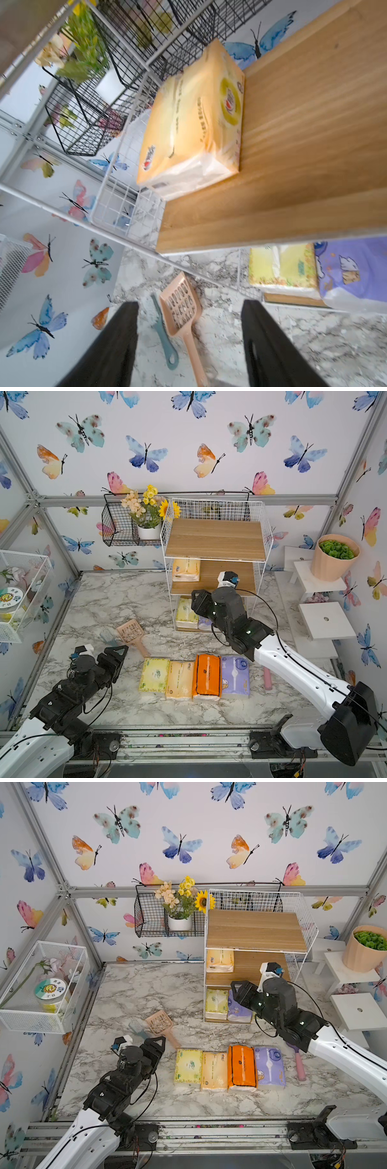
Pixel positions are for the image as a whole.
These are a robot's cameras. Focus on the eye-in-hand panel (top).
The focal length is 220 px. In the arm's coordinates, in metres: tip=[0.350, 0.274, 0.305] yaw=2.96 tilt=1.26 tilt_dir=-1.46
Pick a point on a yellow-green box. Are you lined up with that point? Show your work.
Yellow-green box: at (280, 269)
Where the gripper would land if lowered vertically: (348, 359)
Gap right in the image ≈ -0.031 m
Gap up in the image ≈ 0.094 m
Image right, in the arm's axes = (cos(yaw), sin(yaw)) = (cos(2.96), sin(2.96)) = (-0.984, 0.181)
Image up, in the arm's axes = (-sin(yaw), cos(yaw)) = (-0.181, -0.984)
Move = gap right × image right + gap up × image up = -0.031 × (-0.984, 0.181) + 0.094 × (-0.181, -0.984) = (0.013, -0.098) m
New position = tip + move = (0.350, 0.274) + (0.013, -0.098) = (0.363, 0.176) m
Distance to move = √(0.013² + (-0.098)²) = 0.099 m
Lined up (within 0.02 m)? 0.099 ≥ 0.02, so no
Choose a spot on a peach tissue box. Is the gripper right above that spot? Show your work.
Peach tissue box: at (194, 113)
Where the gripper would land if lowered vertically: (348, 359)
Gap right in the image ≈ 0.008 m (measured in the arm's xy plane; from this camera angle, the point appears left of the landing spot)
Gap up in the image ≈ 0.142 m
Image right, in the arm's axes = (cos(yaw), sin(yaw)) = (cos(2.96), sin(2.96)) = (-0.984, 0.181)
Image up, in the arm's axes = (-sin(yaw), cos(yaw)) = (-0.181, -0.984)
Move = gap right × image right + gap up × image up = 0.008 × (-0.984, 0.181) + 0.142 × (-0.181, -0.984) = (-0.034, -0.138) m
New position = tip + move = (0.350, 0.274) + (-0.034, -0.138) = (0.316, 0.136) m
Distance to move = √((-0.034)² + (-0.138)²) = 0.142 m
Lined up (within 0.02 m)? 0.142 ≥ 0.02, so no
